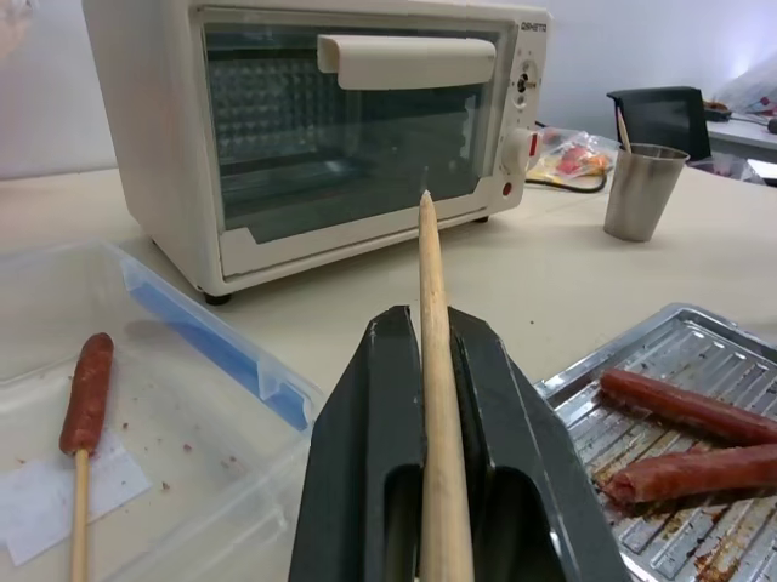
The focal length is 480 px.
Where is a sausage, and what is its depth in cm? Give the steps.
Pixel: (81, 427)
Edges: (71, 390), (105, 398)
Apparent span = √((105 − 71)² + (398 − 390)²) = 35 px
Actual span ≈ 1.7 cm
Depth = focal length × actual span ÷ apparent span = 480 × 1.7 ÷ 35 = 23.3 cm
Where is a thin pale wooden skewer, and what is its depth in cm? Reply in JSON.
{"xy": [79, 500], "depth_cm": 19.6}
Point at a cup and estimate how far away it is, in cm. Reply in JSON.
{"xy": [646, 176], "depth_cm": 45.9}
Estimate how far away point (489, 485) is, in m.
0.059
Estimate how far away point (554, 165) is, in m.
0.685
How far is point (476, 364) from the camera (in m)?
0.073
